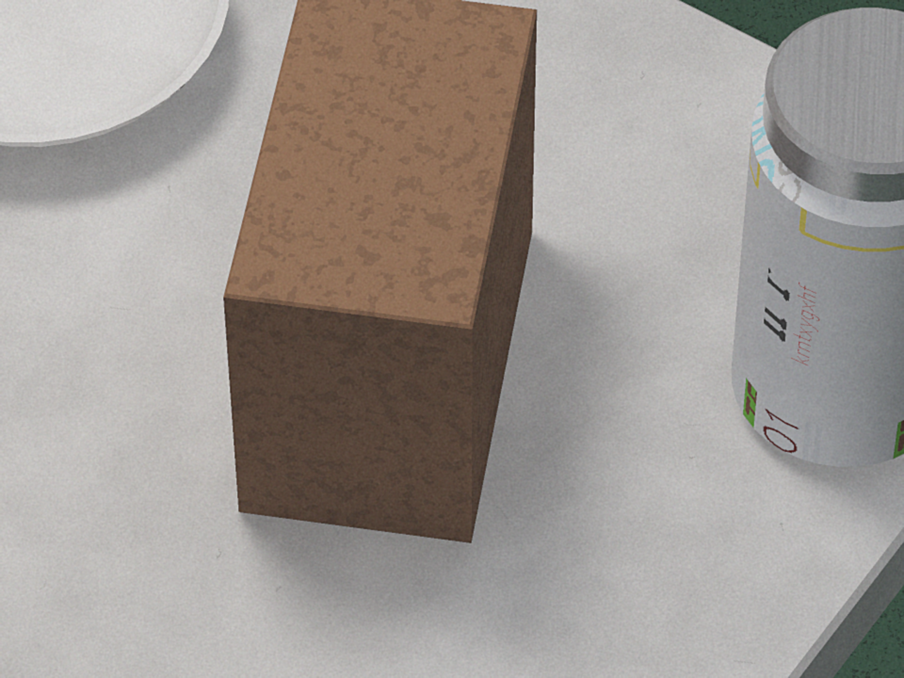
Prompt: Work out how far point 859,321 is from the camera's viewpoint.
Response: Approximately 111.3cm

Prompt: I need the actual distance from the box located at 382,264 to point 169,494, not the on-screen one.
Response: Approximately 11.4cm

Prompt: What's the depth to the box located at 382,264?
Response: Approximately 109.2cm

Prompt: Quick one: depth of point 340,410?
Response: Approximately 111.7cm

